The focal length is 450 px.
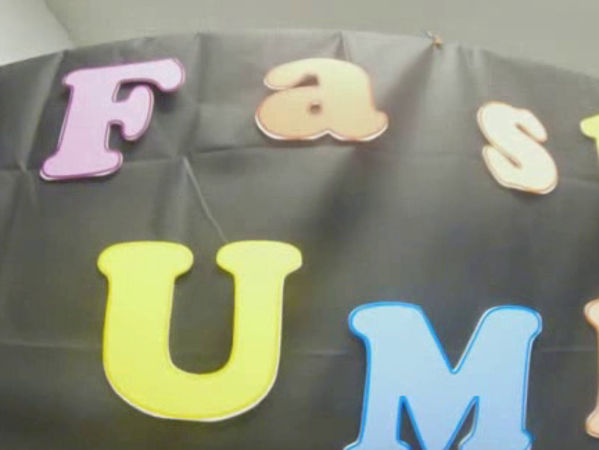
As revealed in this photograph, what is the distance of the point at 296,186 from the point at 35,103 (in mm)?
691

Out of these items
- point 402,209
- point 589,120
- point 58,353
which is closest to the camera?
point 58,353

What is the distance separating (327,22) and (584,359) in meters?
2.410

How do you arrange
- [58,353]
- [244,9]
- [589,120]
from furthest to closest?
[244,9], [589,120], [58,353]

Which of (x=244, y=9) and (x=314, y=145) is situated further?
(x=244, y=9)

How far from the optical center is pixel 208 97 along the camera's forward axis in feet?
3.022

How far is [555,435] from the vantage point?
25.07 inches

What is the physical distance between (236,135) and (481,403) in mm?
729

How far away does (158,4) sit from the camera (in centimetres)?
233.9

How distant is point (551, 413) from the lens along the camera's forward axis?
65.4 centimetres

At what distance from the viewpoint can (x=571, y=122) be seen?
0.929 meters

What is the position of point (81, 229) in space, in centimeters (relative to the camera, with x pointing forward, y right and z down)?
(78.4, -41.6, -0.6)

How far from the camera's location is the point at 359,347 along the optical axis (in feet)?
2.281

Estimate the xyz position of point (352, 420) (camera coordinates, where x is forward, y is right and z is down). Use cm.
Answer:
(64.5, 9.4, 34.9)

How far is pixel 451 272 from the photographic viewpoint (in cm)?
76.0

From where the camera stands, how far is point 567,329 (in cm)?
72.1

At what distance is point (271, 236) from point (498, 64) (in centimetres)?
78.5

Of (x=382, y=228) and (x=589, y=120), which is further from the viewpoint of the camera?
(x=589, y=120)

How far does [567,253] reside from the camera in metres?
0.786

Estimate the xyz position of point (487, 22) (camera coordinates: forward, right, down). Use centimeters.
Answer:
(220.8, 111.1, -142.0)

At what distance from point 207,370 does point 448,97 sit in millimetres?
812

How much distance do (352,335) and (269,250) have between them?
217mm

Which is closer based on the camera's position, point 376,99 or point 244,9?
point 376,99
